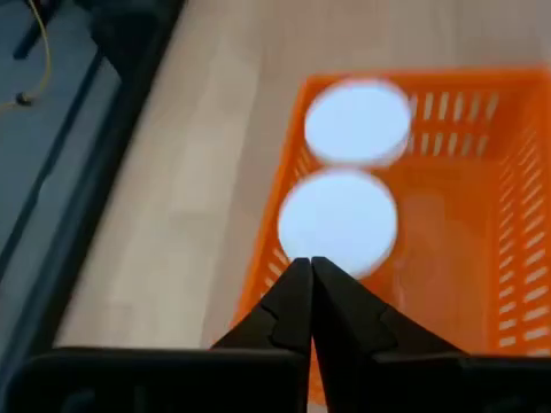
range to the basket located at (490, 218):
19.1 centimeters
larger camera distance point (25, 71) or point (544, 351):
point (25, 71)
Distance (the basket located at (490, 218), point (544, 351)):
7.8 centimeters
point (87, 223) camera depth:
25.3 centimeters
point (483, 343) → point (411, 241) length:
5.7 centimeters
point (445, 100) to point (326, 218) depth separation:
4.0 centimeters
